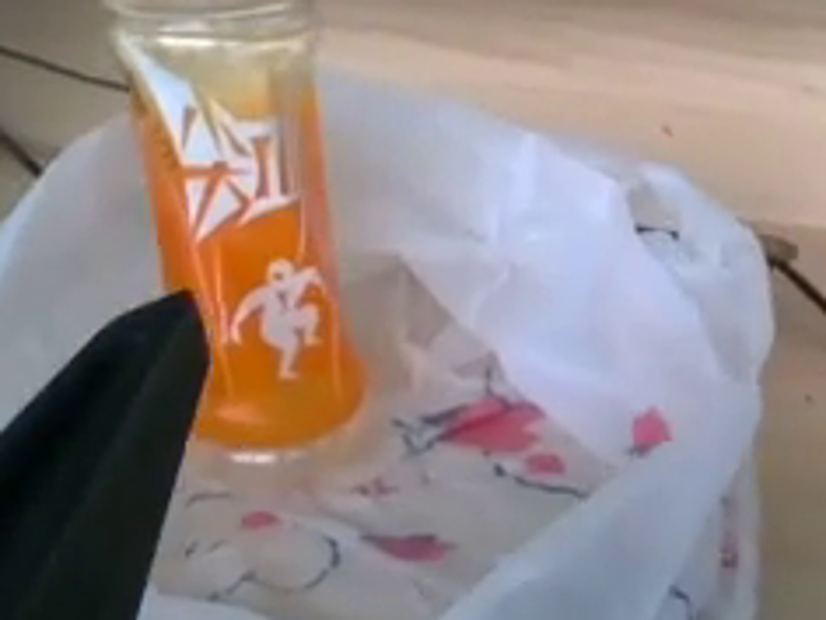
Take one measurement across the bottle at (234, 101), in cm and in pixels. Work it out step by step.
True size ≈ 5.5 cm
Edges: (133, 113), (318, 93)
Size in pixels = √((318 - 133)² + (113 - 93)²) = 186 px
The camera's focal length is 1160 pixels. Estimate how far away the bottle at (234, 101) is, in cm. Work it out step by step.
Distance from the camera = focal length × true size / size in pixels = 1160 × 5.5 / 186 = 34.3 cm
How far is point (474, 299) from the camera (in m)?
0.46
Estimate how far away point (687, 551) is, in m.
0.32
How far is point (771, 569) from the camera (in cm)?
36.1
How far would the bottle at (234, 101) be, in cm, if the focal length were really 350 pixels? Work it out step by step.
Distance from the camera = focal length × true size / size in pixels = 350 × 5.5 / 186 = 10.3 cm
